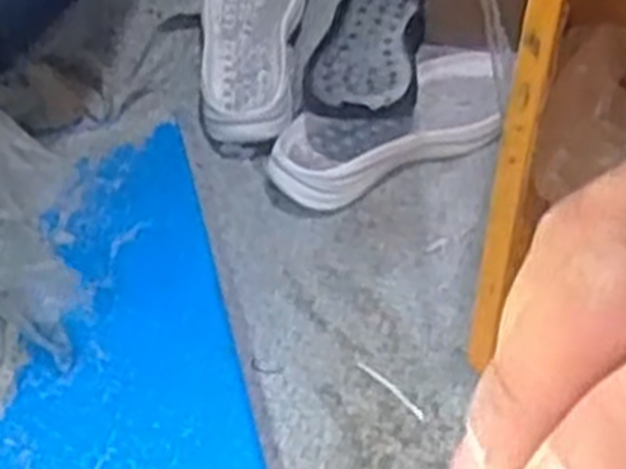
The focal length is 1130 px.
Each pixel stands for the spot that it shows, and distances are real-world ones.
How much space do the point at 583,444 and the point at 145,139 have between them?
929 millimetres

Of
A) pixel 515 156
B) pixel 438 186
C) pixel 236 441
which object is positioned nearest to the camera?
pixel 515 156

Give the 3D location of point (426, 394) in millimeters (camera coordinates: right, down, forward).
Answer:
(94, 133, 944)

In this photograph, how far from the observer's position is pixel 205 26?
3.897 ft

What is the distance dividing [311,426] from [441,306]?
0.17 metres

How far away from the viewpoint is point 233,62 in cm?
114.2

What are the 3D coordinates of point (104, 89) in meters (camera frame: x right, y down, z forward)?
(-0.217, -0.151, 1.162)

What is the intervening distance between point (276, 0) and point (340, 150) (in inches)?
8.22

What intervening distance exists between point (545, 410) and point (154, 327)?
2.591 ft

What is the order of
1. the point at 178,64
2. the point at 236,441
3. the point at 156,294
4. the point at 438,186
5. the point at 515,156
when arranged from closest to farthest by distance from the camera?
1. the point at 515,156
2. the point at 236,441
3. the point at 156,294
4. the point at 438,186
5. the point at 178,64

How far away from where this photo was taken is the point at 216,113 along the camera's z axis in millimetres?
1115

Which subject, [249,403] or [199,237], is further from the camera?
[199,237]

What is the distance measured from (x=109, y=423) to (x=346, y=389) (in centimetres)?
20.2

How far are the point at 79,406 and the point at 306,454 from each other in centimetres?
18.6

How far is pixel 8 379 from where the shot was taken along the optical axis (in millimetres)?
900

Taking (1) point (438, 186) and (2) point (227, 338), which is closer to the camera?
(2) point (227, 338)

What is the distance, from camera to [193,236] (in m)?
1.02

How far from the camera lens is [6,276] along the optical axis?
32.84 inches

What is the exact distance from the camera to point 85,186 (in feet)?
3.37

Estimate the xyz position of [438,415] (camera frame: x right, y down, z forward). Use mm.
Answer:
(102, 149, 931)

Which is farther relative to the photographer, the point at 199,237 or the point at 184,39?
the point at 184,39

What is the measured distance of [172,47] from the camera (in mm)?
1209

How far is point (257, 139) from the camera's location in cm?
109.5
